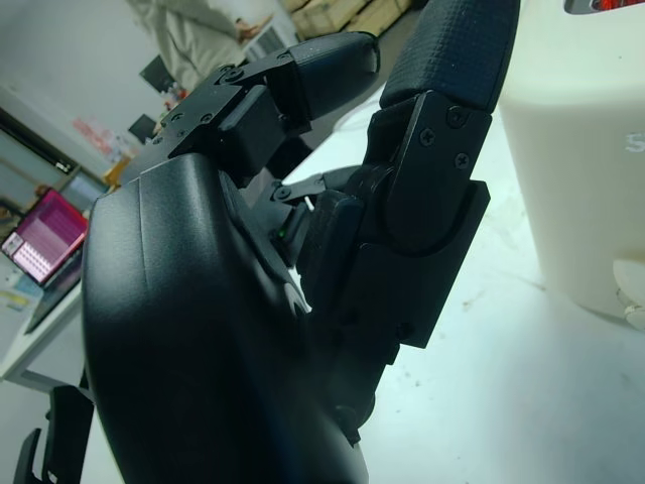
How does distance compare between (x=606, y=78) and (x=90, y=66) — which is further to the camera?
(x=90, y=66)

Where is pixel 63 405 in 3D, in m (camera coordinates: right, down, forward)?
(-0.806, 0.551, 0.943)

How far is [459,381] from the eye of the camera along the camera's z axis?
211 millimetres

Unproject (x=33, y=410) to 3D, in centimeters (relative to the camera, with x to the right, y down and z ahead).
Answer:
(-128.7, 80.8, 132.6)

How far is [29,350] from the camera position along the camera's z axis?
1100 millimetres

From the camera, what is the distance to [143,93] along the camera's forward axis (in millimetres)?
3129

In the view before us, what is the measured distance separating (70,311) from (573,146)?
1454 mm

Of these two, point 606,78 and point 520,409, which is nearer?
point 606,78

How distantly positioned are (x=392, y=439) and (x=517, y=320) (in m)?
0.123

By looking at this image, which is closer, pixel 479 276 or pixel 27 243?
pixel 479 276

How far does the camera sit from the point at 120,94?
3.035m

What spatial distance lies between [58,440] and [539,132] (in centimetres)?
126.2

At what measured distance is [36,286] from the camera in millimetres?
1500

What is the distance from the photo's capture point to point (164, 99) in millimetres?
3235

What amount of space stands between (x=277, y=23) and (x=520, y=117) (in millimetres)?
3107

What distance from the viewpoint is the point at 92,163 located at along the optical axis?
3091 mm

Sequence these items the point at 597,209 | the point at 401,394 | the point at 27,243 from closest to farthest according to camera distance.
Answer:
the point at 597,209, the point at 401,394, the point at 27,243

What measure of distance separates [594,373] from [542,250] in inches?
3.18

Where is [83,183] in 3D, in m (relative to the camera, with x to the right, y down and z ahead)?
(-2.346, -0.521, 3.020)

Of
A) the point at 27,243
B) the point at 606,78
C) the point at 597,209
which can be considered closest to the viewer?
the point at 606,78

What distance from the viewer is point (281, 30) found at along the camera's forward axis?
264.8 cm

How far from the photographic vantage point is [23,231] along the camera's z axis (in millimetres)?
1399

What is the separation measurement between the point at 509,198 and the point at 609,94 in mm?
204
